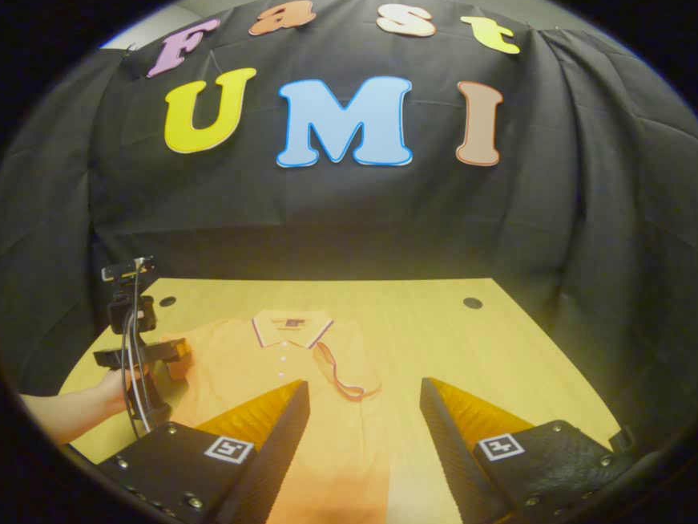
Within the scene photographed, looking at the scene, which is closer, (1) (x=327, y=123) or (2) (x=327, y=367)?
(2) (x=327, y=367)

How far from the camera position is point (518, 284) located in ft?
2.384

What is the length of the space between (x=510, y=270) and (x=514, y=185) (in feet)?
1.030

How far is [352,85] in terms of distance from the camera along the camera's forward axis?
543mm

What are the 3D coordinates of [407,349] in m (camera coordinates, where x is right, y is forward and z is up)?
(0.114, 0.468, -0.195)

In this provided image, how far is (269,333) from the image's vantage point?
0.499m

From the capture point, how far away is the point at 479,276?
2.484 feet

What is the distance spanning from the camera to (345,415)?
325 millimetres

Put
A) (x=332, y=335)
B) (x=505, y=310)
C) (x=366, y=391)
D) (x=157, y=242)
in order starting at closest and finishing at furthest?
1. (x=366, y=391)
2. (x=332, y=335)
3. (x=505, y=310)
4. (x=157, y=242)

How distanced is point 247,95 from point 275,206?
411 mm

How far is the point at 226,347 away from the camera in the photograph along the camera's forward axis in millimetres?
451

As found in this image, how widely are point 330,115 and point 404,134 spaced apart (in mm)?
207

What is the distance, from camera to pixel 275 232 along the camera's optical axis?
69.9cm

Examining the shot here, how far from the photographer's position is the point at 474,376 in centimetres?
38.1

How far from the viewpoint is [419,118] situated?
57.6cm

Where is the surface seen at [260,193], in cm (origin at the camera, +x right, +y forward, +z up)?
(-24.9, 66.3, 21.7)

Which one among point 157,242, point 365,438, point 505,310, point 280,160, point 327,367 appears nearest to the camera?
point 365,438

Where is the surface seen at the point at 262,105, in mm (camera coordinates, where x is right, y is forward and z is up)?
(-251, 565, 503)

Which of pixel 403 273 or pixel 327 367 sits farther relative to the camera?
pixel 403 273

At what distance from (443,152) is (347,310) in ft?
1.775

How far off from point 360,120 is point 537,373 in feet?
2.594

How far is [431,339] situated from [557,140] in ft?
2.644

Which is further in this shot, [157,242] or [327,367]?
[157,242]
